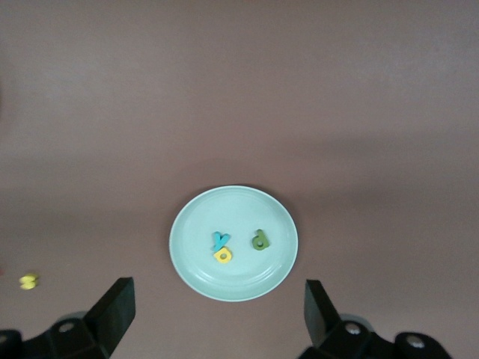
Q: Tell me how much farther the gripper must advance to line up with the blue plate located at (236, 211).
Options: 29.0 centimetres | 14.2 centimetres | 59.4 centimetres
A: 29.0 centimetres
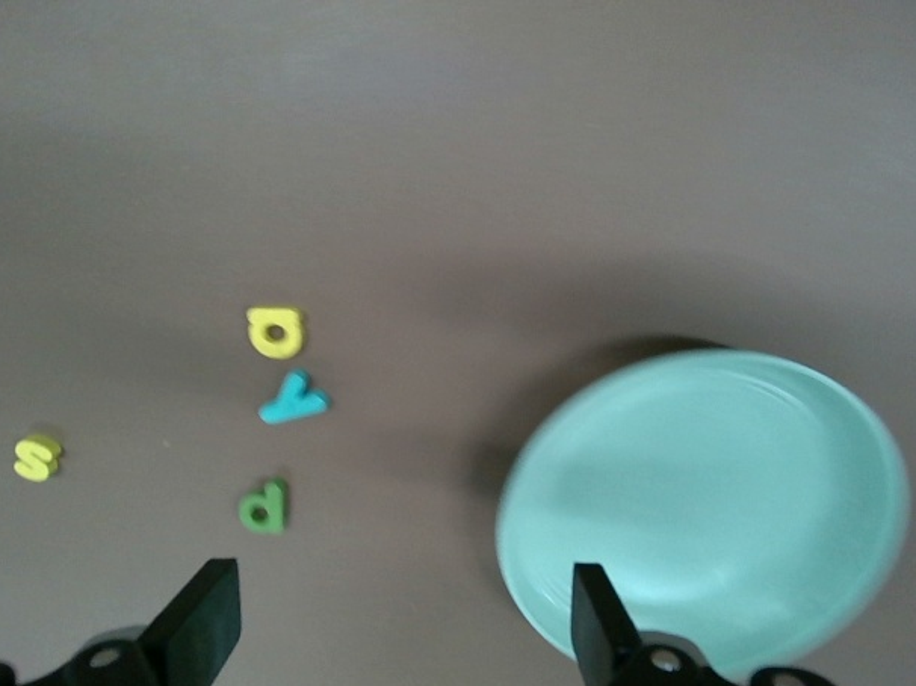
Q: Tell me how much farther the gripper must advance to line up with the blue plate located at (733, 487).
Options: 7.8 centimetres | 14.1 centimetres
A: 14.1 centimetres
